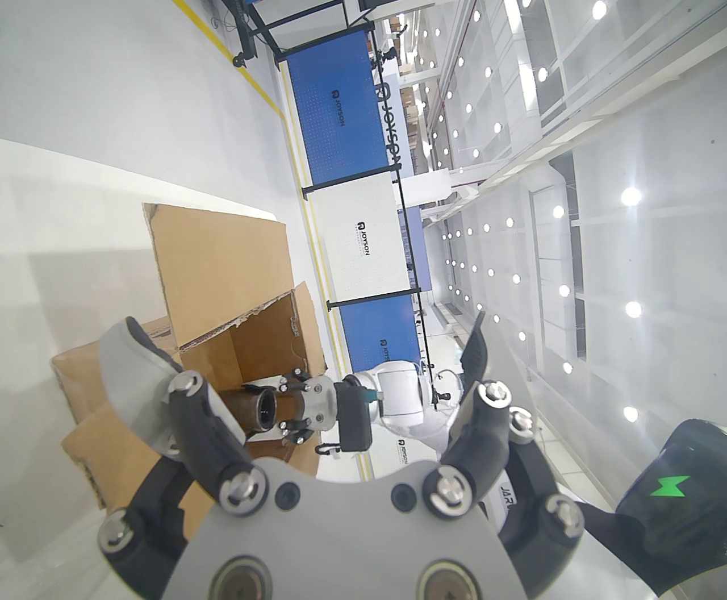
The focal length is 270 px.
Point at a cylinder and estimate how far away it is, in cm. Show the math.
Location: (253, 409)
Edge pixels: (247, 389), (250, 432)
Size in the image = sqrt((250 - 247)^2 + (432 - 389)^2) = 43 px
Physical size ≈ 5.3 cm
Distance from the camera = focal length * physical size / size in the image = 270 * 5.3 / 43 = 33.3 cm
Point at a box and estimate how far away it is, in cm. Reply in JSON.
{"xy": [238, 321], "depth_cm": 33.4}
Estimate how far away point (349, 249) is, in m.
3.207
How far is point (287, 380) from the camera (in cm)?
36.7
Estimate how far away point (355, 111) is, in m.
2.897
